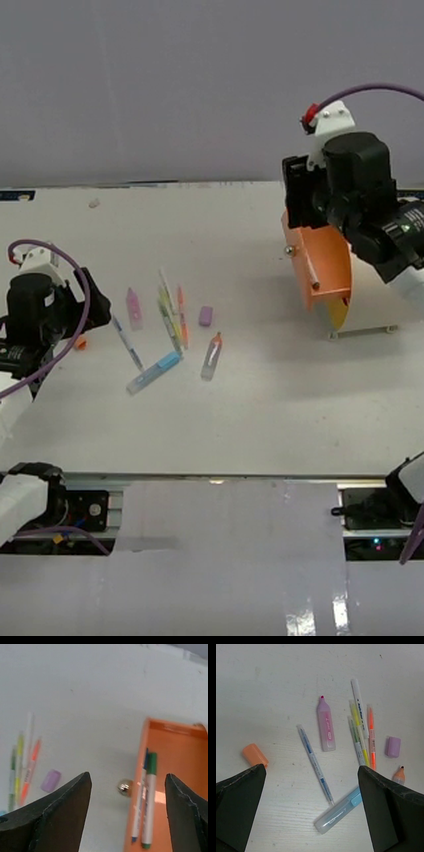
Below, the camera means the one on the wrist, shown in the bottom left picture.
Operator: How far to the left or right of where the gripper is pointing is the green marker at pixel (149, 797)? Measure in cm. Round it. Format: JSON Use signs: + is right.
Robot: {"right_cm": 2}
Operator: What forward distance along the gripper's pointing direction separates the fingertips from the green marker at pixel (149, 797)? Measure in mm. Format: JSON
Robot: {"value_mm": 65}
